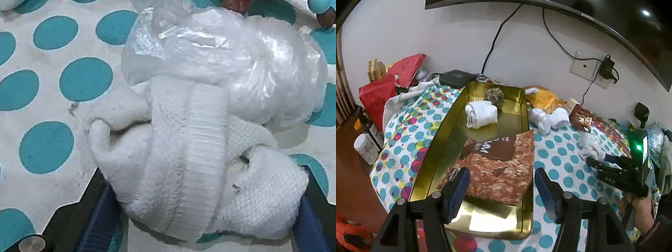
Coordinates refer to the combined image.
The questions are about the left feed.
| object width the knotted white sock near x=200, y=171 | 65mm |
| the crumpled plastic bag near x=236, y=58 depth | 118mm |
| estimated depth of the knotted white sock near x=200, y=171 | 95mm |
